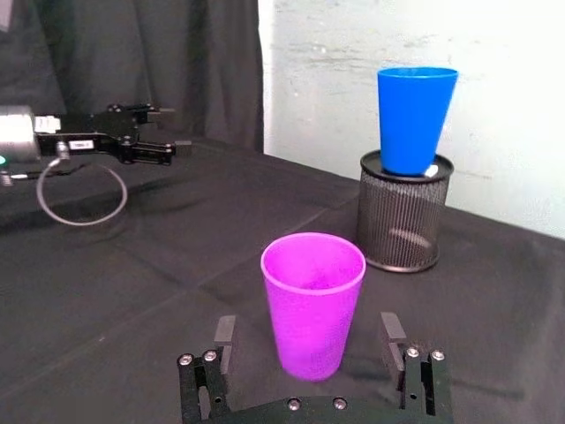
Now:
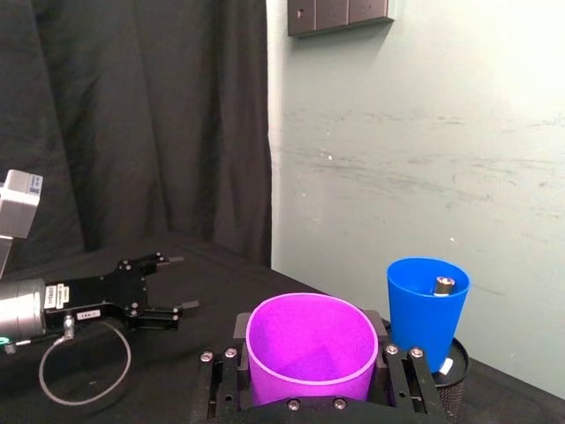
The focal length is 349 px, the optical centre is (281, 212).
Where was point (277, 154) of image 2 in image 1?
[269, 51]
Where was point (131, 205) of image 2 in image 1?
[118, 97]
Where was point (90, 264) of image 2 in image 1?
hidden
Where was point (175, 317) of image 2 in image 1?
[168, 150]
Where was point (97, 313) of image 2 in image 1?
[90, 144]
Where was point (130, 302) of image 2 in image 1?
[122, 135]
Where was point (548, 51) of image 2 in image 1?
out of view
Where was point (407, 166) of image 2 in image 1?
[402, 51]
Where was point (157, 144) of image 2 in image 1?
[142, 30]
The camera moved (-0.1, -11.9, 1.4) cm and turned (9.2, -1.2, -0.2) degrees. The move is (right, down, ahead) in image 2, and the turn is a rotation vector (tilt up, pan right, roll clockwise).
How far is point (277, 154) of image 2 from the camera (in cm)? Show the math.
Match in image 1: (269, 51)
Lens distortion: small
Without the rotation = (269, 51) rotated by (-9.2, 1.2, 0.2) degrees = (277, 115)
Disparity in y = 115 - 154 = -39 px
Pixels from centre = 115 - 212 = -97 px
Depth = (focal length * move down - pixels from centre * move ahead) / disparity = (349 * (-11.9) - (-97) * 1.4) / (-39) = (-4153.1 - (-135.8)) / (-39) = -4017.3 / (-39) = 103.0 cm
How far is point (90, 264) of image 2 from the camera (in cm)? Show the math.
Match in image 1: hidden, so can't triangulate
Estimated depth ≈ 71.0 cm
